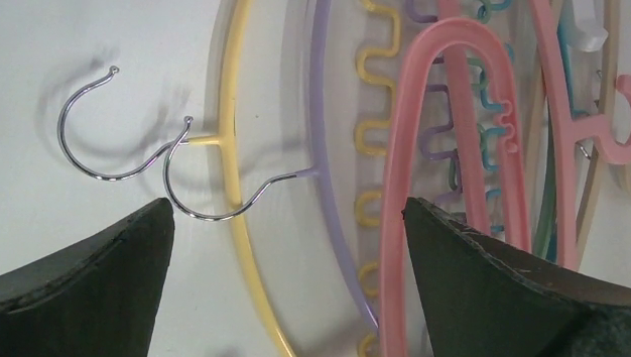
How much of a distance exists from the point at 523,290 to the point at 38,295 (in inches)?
3.22

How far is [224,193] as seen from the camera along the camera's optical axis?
0.796 feet

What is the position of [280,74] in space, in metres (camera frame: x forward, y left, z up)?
(0.255, 0.021, 0.062)

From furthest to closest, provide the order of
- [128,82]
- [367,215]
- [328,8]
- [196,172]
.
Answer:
[367,215], [328,8], [196,172], [128,82]

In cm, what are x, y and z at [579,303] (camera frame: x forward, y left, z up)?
(6.4, -3.8, -1.8)

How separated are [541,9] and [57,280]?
0.370 meters

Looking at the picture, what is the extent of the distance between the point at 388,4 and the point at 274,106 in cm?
11.1

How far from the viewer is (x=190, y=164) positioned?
0.760ft

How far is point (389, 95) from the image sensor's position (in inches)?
11.66

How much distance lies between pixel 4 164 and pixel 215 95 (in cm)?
10.6

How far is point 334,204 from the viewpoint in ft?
0.907

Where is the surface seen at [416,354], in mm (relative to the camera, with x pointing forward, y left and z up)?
(320, -72, -126)

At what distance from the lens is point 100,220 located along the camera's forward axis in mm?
212

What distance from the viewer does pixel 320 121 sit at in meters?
0.269

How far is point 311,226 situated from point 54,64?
166 mm

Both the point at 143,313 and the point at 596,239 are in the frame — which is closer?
the point at 143,313

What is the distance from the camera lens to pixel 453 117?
0.997 feet

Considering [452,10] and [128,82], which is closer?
[128,82]

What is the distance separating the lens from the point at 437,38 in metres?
0.257

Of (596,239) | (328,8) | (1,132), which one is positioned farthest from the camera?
(596,239)

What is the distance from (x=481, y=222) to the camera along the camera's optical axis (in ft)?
1.010

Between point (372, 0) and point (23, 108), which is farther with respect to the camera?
point (372, 0)

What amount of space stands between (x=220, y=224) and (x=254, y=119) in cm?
6.3
